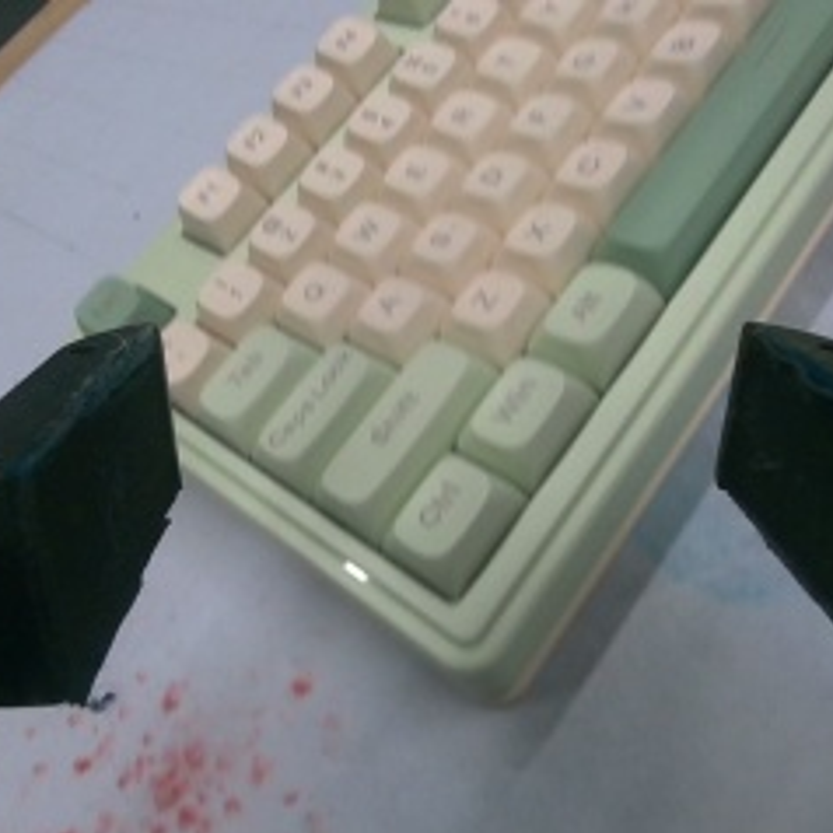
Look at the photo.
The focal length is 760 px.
1. Would the Ctrl key @ (456, 516) be too wide for fingers opened to 0.03 metres? Yes or no?
No.
2. Moving the Ctrl key @ (456, 516) toward the space bar @ (684, 197): up or down, as seen in the picture?
up
3. Which vertical direction in the frame gets the keyboard @ (509, 204) over to the Ctrl key @ (456, 516)?
down
4. If the robot picked up the Ctrl key @ (456, 516), which horizontal direction would it need to carry it to reach the space bar @ (684, 197)?
right
5. Pretend the robot grabs the keyboard @ (509, 204) and brings it to the space bar @ (684, 197). Does the gripper carry it left or right in the frame?
right
